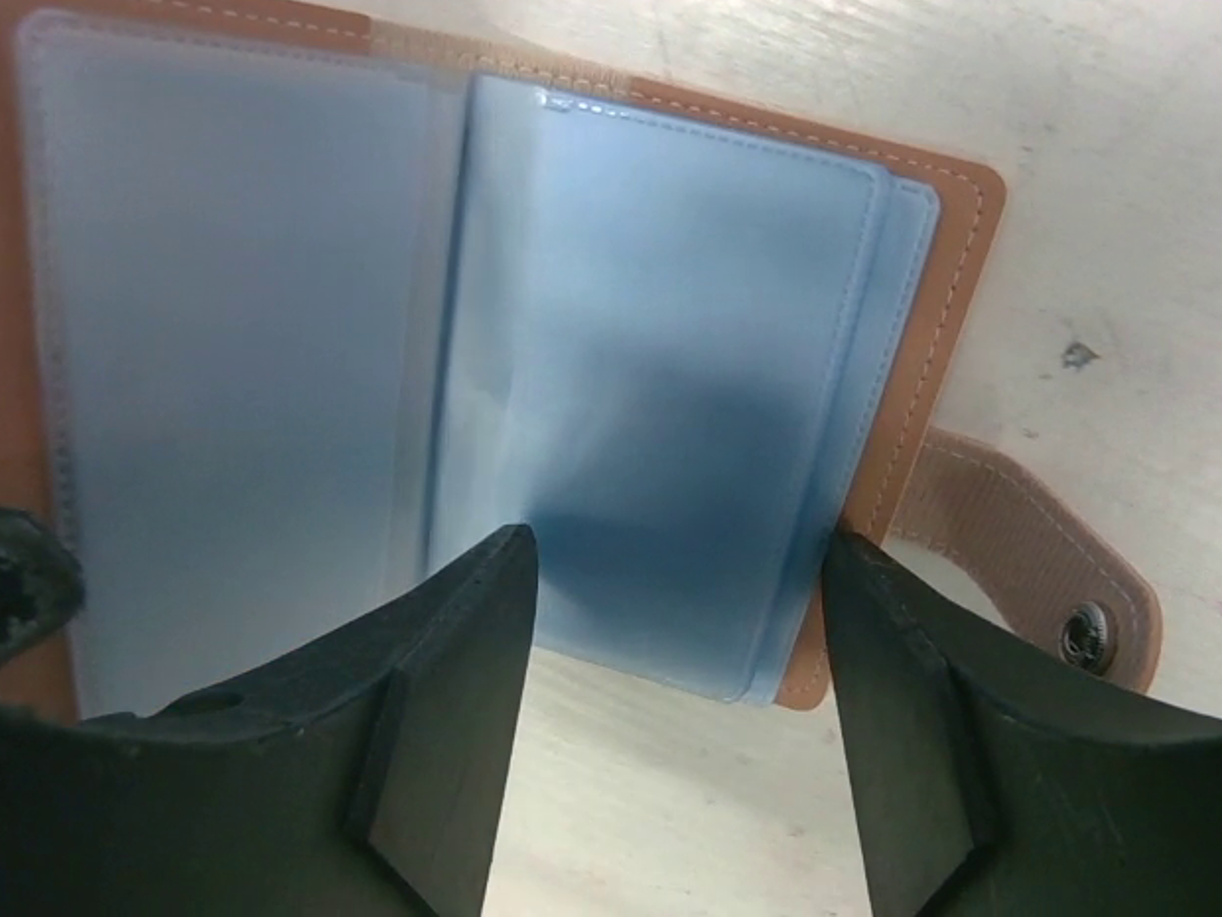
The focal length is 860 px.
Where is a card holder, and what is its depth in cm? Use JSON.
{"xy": [446, 304], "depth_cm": 14.8}
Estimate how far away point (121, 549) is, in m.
0.102
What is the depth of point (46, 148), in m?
0.097
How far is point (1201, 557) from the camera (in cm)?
14.0
